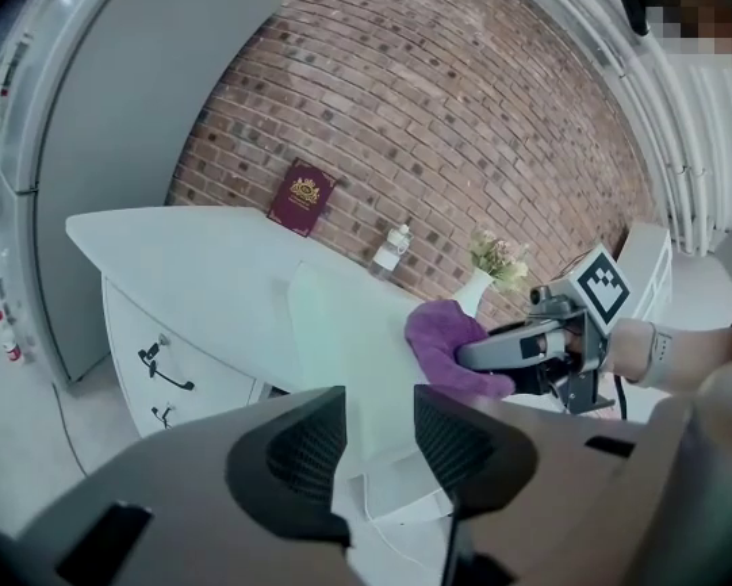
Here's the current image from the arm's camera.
Of pixel <198, 303> and pixel <551, 177>, which lies nearer to the camera?
pixel <198, 303>

Give me the depth of pixel <351, 131>.
58.5 centimeters

quick q: pixel <555, 379> under 30 centimeters from the cam? Write 1 for yes and 0 for no.
1

At what distance from the camera does pixel <472, 306> appear?
49.9 centimeters

Which is closest to the camera between pixel <229, 211> and pixel <249, 336>?
pixel <249, 336>

